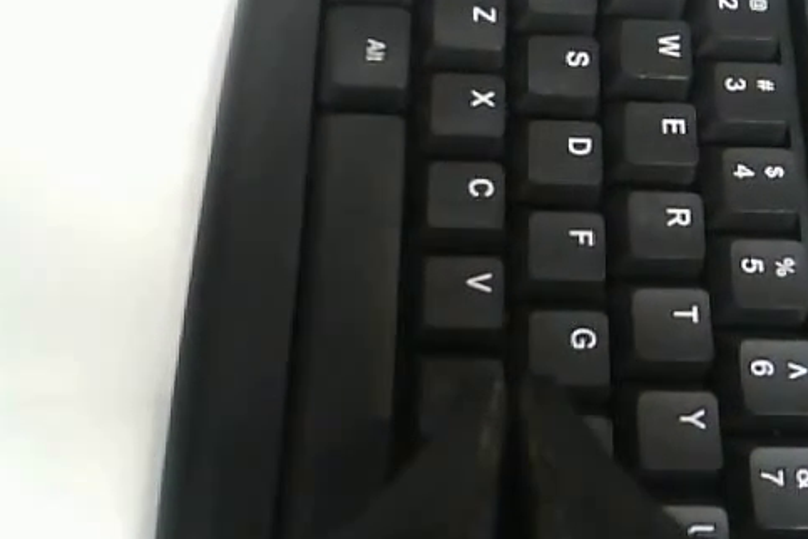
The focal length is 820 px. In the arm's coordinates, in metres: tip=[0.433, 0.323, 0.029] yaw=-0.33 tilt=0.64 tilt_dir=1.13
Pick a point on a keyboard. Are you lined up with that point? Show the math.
Keyboard: at (581, 134)
Spot straight below the gripper: (497, 478)
Offset right in the picture ~ 0.015 m
Offset up in the picture ~ 0.064 m
Picture right, in the arm's axes = (cos(yaw), sin(yaw)) = (cos(-0.33), sin(-0.33)) = (0.946, -0.324)
Picture up, in the arm's axes = (-sin(yaw), cos(yaw)) = (0.324, 0.946)
Move = offset right * picture right + offset up * picture up = 0.015 * (0.946, -0.324) + 0.064 * (0.324, 0.946) = (0.035, 0.056) m
New position = tip + move = (0.433, 0.323) + (0.035, 0.056) = (0.468, 0.379) m
Distance to move = sqrt(0.035**2 + 0.056**2) = 0.066 m
Lined up (within 0.02 m)? 0.066 >= 0.02, so no
